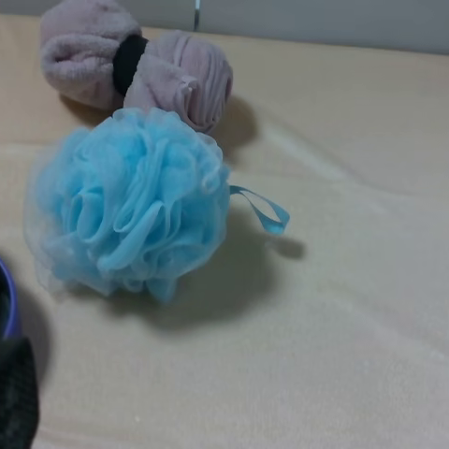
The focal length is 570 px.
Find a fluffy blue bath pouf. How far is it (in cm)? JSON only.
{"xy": [127, 207], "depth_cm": 36.0}
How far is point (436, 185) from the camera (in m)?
0.542
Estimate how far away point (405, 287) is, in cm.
46.0
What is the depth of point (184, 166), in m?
0.366
